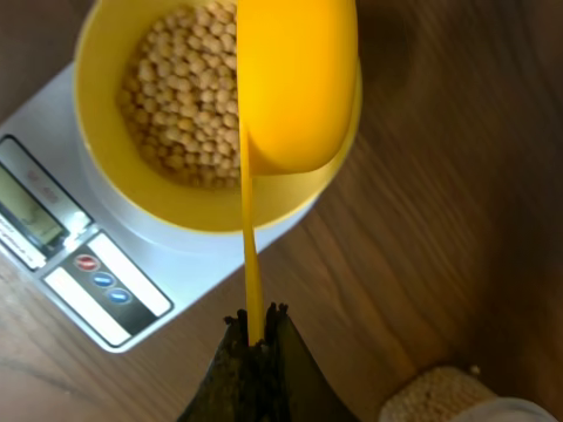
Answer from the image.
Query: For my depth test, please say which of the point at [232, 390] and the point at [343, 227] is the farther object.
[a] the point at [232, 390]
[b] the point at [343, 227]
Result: [b]
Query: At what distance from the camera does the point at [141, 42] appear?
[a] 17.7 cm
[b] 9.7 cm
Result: [a]
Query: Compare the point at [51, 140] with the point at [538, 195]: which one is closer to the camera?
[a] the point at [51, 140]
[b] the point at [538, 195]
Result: [a]
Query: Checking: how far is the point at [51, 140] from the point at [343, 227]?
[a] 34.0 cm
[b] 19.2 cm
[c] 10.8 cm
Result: [b]
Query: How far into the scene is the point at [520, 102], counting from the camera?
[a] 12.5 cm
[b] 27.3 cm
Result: [b]
